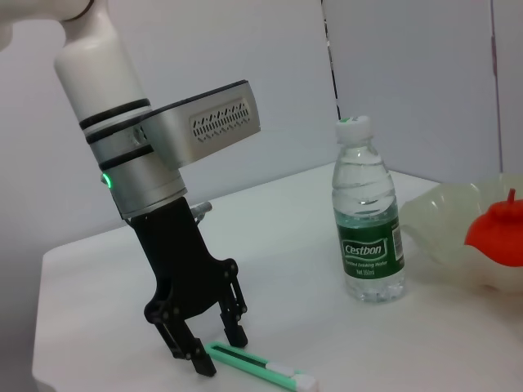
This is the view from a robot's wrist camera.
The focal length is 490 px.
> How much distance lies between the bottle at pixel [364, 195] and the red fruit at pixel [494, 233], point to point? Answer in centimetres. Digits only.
12.8
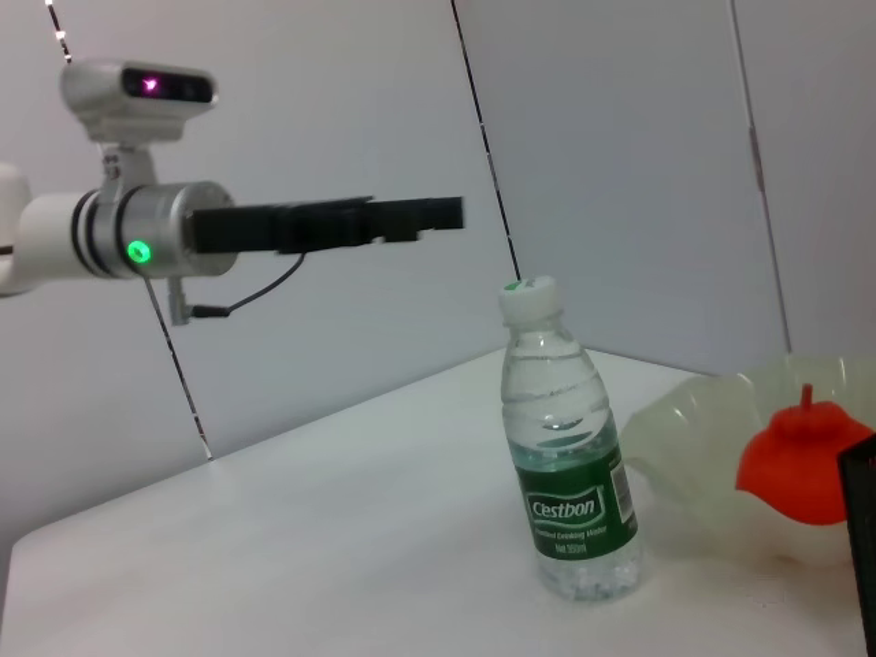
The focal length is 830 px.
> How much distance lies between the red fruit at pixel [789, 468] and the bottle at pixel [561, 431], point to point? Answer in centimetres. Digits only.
12.4
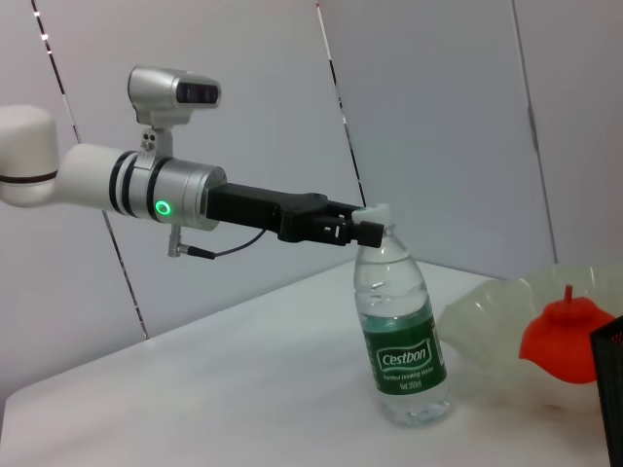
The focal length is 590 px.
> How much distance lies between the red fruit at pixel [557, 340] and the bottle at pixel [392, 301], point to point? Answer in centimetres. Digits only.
13.1
